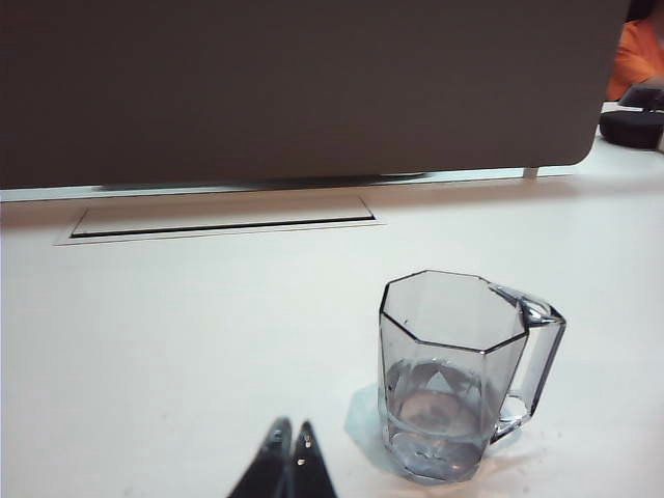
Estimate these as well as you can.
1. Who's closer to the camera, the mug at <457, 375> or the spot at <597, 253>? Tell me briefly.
Going with the mug at <457, 375>.
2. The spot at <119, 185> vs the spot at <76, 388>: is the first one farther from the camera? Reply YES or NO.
YES.
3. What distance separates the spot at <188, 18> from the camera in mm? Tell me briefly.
Its depth is about 580 mm.
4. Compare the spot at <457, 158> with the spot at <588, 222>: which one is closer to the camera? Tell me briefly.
The spot at <588, 222>.
